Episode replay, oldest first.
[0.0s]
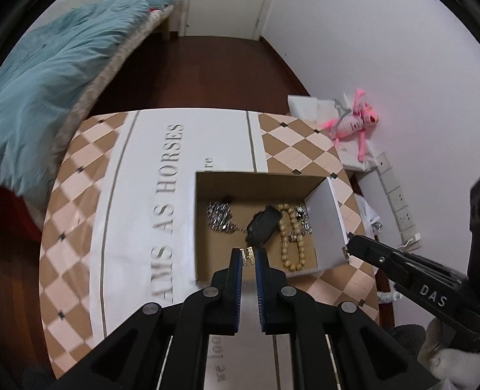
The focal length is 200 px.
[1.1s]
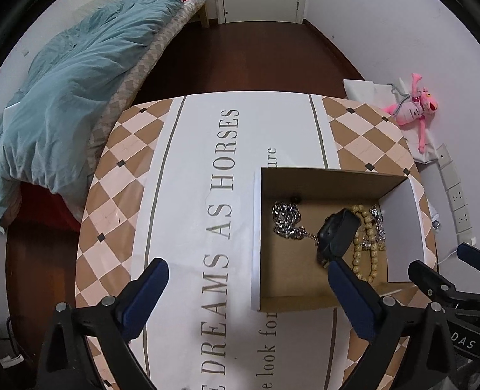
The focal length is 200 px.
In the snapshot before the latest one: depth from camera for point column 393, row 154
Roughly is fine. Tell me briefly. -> Depth: 0.62 m.
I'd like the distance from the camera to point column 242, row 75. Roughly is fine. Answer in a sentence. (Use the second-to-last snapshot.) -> I'd estimate 1.28 m.
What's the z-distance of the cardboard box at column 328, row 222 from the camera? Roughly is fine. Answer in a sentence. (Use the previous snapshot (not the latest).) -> The cardboard box at column 328, row 222 sits about 0.24 m away.
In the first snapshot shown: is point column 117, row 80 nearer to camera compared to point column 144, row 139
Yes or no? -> No.
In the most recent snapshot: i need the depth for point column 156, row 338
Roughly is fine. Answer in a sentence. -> It's about 0.17 m away.
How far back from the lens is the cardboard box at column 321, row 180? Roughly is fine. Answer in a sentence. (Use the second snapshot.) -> It's about 0.18 m away.
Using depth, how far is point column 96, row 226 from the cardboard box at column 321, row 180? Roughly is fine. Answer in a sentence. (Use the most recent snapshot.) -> They're about 0.30 m apart.
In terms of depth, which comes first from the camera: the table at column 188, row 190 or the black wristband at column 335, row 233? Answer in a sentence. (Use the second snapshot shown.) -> The black wristband is closer.
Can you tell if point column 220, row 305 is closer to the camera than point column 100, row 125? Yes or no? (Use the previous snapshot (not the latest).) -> Yes.
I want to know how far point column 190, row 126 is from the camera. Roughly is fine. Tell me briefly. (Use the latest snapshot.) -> Around 0.28 m.
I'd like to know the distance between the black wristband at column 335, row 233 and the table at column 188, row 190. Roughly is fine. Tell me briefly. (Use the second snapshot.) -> 0.18 m or so.
